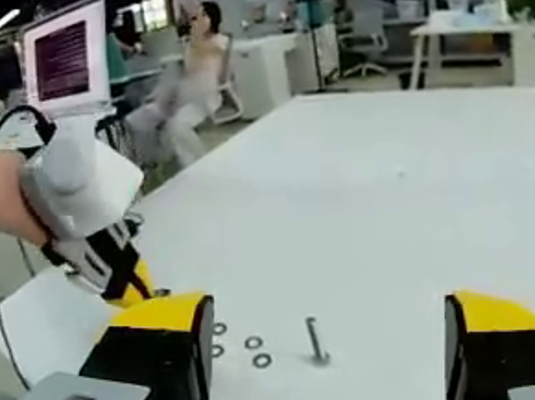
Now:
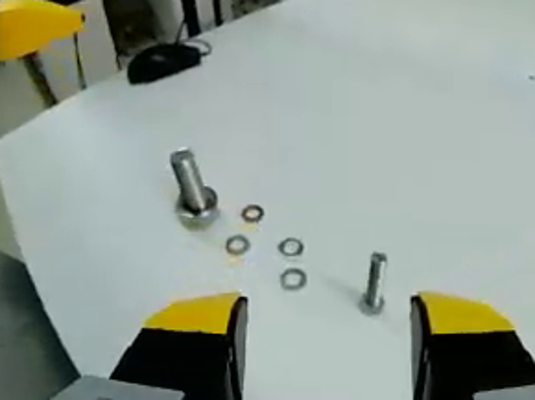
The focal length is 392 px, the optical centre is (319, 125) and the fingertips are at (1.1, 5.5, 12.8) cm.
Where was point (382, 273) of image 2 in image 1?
[318, 332]
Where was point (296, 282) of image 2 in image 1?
[264, 362]
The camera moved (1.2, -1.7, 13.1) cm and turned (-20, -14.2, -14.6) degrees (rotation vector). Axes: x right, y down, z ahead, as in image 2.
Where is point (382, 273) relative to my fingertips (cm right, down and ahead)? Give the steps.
Match in image 1: (318, 332)
Lens distortion: too large to triangulate
Depth ≈ 21.4 cm
Right of the camera ≈ 3.7 cm
Down from the camera ≈ 8.6 cm
From the fingertips = (right, down, depth) - fingertips = (3.7, 8.6, 21.4) - (1.1, 5.5, 12.8) = (2.6, 3.1, 8.6) cm
Would the fingertips close on that exact spot? no
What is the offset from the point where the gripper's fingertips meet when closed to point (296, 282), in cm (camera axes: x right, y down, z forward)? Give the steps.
Match in image 1: (264, 362)
Lens distortion: too large to triangulate
Depth ≈ 26.1 cm
Right of the camera ≈ -1.7 cm
Down from the camera ≈ 11.1 cm
From the fingertips = (right, down, depth) - fingertips = (-1.7, 11.1, 26.1) - (1.1, 5.5, 12.8) = (-2.8, 5.6, 13.3) cm
Would the fingertips close on that exact spot? no
